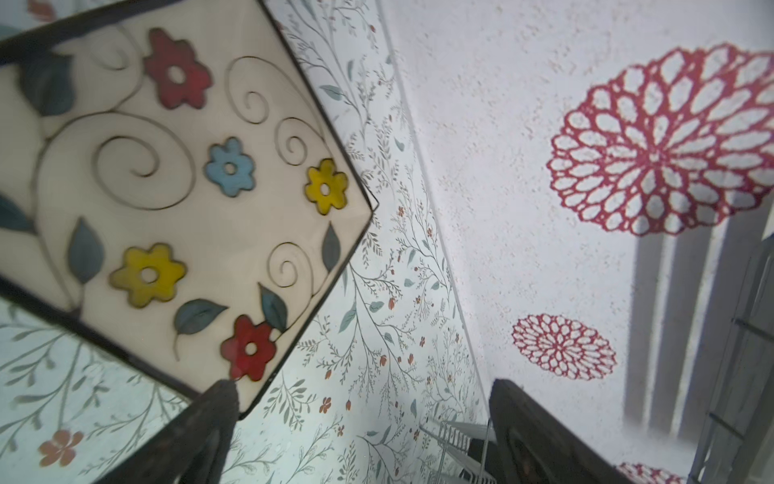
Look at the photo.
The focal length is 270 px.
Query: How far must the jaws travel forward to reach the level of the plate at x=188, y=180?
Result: 10.9 centimeters.
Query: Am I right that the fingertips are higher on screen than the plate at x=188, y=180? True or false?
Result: False.
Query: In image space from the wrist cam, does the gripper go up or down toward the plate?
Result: Up.
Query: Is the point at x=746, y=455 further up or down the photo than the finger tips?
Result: Down.
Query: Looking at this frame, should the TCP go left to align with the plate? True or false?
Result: True.
